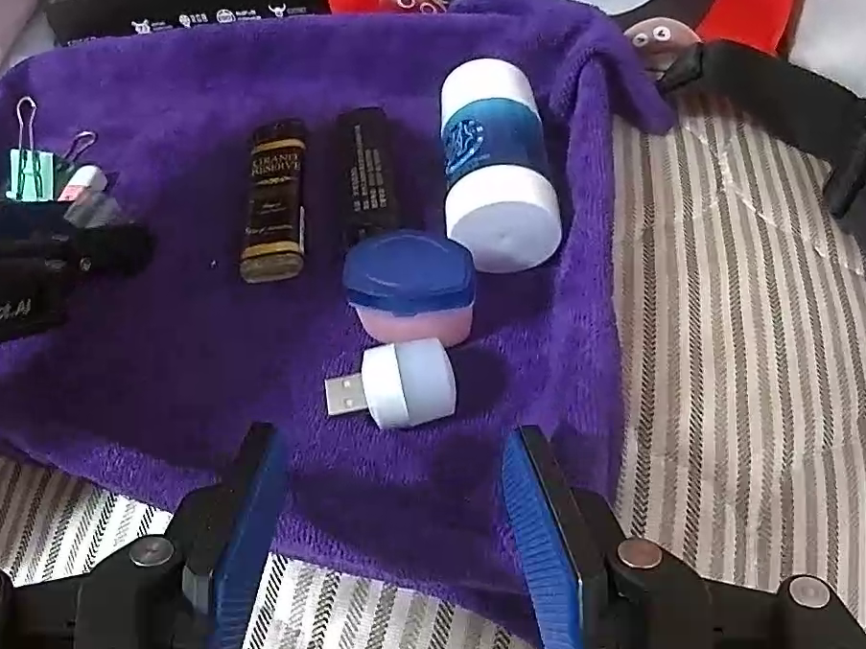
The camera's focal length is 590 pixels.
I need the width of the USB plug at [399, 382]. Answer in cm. 2 cm
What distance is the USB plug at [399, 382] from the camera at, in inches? 6 in
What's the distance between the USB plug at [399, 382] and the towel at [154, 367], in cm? 9 cm
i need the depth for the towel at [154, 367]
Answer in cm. 19 cm
